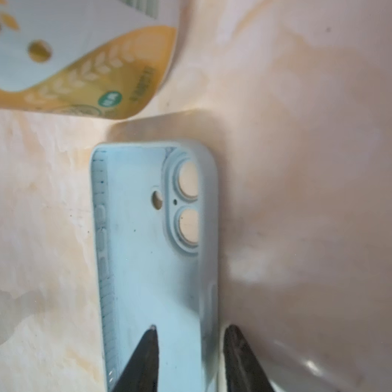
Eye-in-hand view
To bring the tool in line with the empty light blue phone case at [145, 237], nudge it left.
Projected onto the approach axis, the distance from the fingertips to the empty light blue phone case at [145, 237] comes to 3.9 cm.
